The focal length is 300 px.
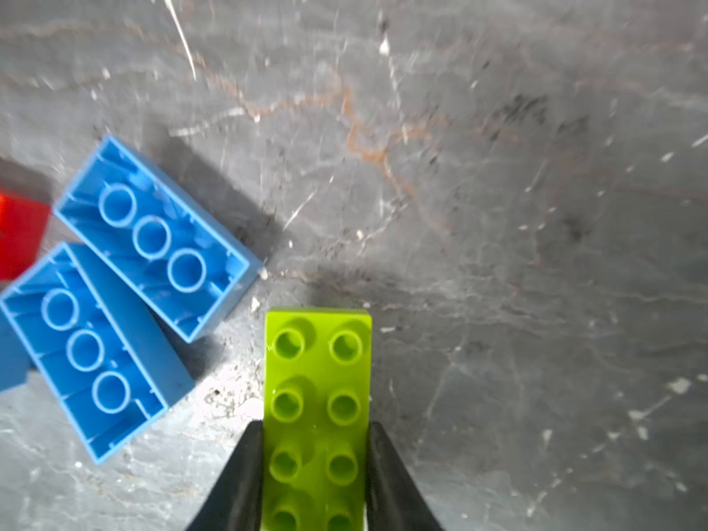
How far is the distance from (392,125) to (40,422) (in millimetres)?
186

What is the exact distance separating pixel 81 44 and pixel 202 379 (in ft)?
0.467

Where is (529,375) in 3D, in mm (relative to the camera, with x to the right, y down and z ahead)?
(63, 38, 119)

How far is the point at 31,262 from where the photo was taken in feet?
0.351

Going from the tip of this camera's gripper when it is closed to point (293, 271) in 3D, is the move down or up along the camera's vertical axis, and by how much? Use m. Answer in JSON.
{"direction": "up", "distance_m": 0.048}

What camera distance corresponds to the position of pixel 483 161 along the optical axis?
119mm

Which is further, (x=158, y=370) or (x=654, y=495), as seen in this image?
(x=654, y=495)

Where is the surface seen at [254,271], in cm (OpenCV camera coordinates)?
(-3.6, 0.2, 10.1)

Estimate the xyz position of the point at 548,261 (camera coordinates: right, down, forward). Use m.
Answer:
(0.070, -0.001, 0.120)

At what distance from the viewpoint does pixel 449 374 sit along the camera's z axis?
0.385 ft

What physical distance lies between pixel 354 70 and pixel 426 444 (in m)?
0.137

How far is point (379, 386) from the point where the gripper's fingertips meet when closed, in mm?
33

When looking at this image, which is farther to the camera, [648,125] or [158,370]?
[648,125]

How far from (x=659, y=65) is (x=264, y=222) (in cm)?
15.3

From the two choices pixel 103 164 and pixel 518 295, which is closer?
pixel 103 164

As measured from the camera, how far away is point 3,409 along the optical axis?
108mm

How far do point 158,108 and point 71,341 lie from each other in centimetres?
9.0

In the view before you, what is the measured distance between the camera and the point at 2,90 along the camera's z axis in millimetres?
109

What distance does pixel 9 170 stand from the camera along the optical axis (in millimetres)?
109

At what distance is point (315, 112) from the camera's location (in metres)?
0.116

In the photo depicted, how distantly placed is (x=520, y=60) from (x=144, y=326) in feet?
0.548

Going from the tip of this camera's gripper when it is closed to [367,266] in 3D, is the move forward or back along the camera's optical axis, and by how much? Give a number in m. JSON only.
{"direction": "forward", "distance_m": 0.023}

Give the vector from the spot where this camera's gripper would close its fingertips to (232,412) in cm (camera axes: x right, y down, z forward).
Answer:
(-3.4, 0.4, 1.9)

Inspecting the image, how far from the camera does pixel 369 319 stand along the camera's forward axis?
8.7 centimetres

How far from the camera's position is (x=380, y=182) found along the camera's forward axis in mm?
117
